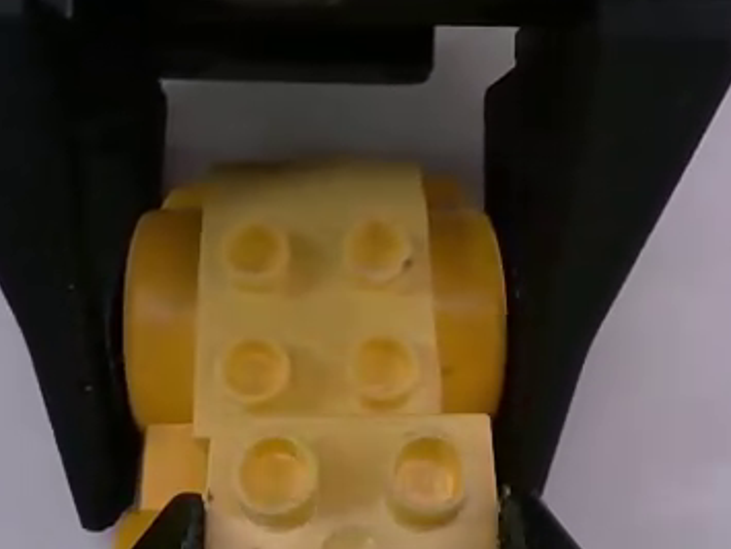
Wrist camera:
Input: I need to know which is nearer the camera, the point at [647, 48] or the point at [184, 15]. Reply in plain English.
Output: The point at [647, 48] is nearer.
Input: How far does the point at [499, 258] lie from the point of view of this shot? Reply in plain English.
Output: Looks like 11.5 centimetres.
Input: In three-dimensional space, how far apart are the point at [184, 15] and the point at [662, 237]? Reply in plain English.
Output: Roughly 10.1 centimetres.
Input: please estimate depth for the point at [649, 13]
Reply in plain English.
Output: Depth: 9.1 centimetres.
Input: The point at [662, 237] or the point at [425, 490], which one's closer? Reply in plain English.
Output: The point at [425, 490], it seems.
